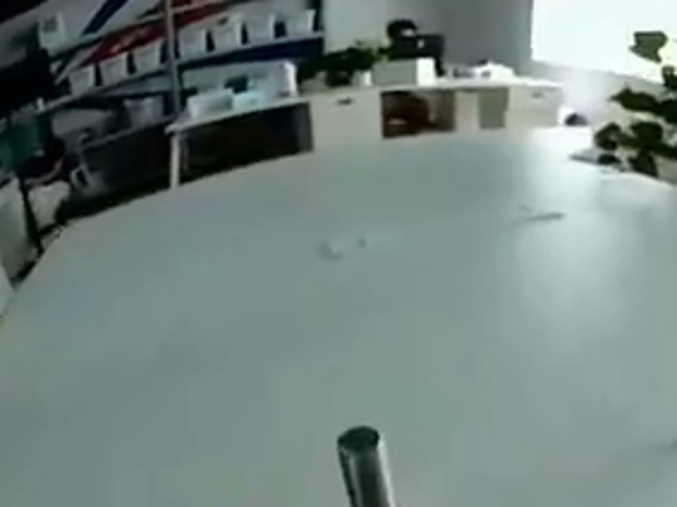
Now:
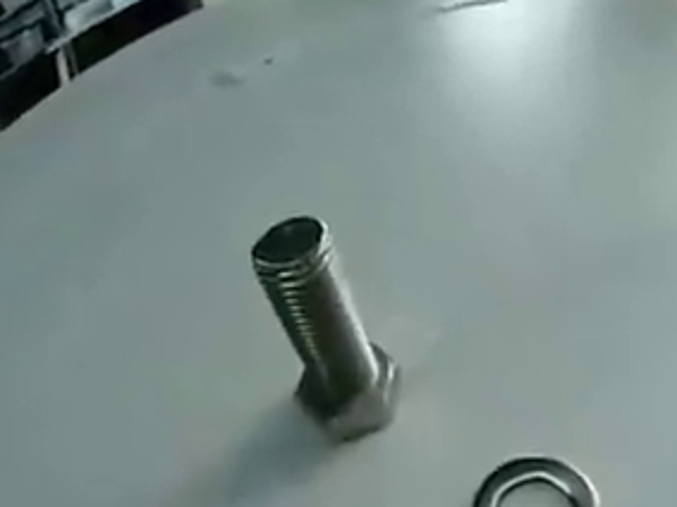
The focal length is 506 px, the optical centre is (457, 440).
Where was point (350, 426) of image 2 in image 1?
out of view
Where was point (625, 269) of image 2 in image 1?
[583, 481]
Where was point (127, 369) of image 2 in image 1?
[221, 476]
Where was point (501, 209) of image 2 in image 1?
[507, 424]
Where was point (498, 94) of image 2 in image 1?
[531, 320]
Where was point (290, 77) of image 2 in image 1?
[376, 265]
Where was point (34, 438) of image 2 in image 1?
[135, 500]
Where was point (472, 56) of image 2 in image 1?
[521, 277]
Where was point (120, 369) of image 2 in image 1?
[216, 474]
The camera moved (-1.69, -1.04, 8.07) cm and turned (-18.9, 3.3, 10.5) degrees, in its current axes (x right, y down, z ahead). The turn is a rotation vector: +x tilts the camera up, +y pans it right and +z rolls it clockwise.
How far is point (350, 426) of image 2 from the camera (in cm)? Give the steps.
Match in image 1: out of view, so can't triangulate
Estimated depth ≈ 14.8 cm
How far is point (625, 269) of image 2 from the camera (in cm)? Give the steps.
Match in image 1: (583, 481)
Lens distortion: too large to triangulate
Estimated depth ≈ 17.7 cm
